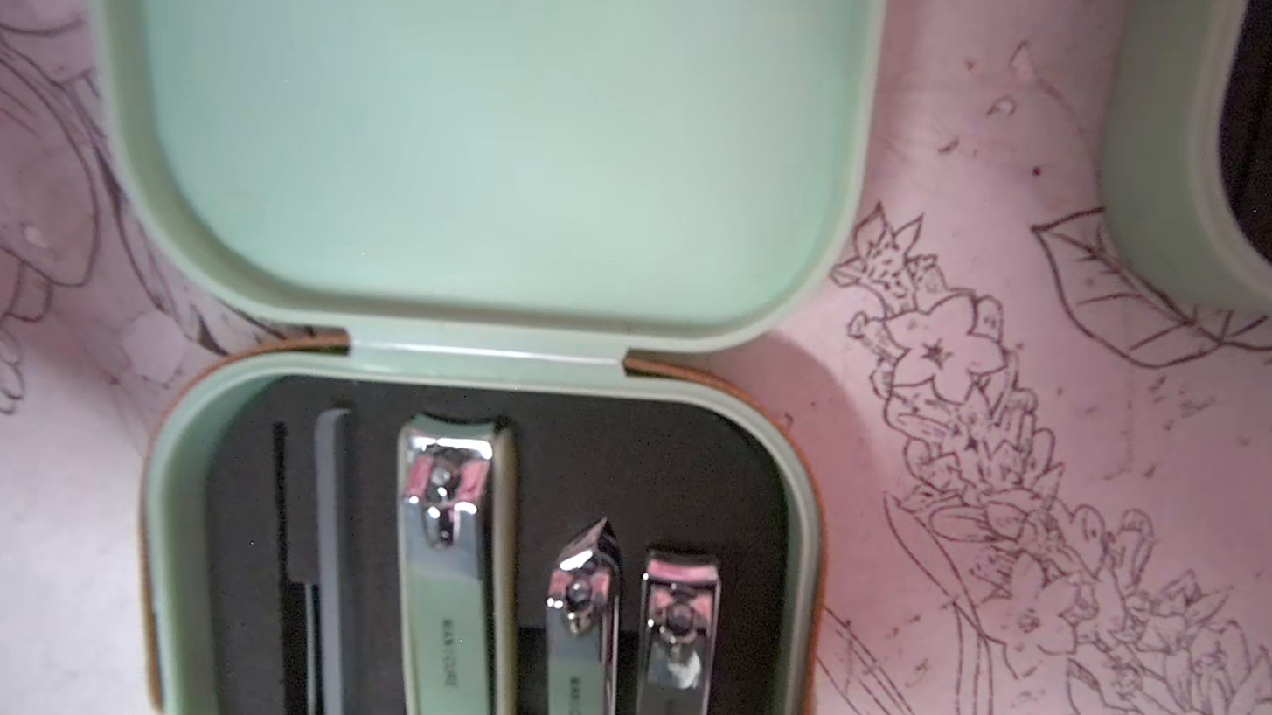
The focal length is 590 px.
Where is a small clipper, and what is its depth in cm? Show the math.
Pixel: (679, 579)
Edge pixels: (638, 689), (708, 693)
Size in pixels = sqrt((708 - 638)^2 + (693 - 689)^2) = 70 px
Actual size: about 1.3 cm
Distance = focal length * actual size / size in pixels = 590 * 1.3 / 70 = 11.0 cm
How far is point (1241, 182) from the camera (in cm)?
8.9
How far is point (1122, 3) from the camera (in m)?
0.10
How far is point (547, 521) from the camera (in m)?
0.10
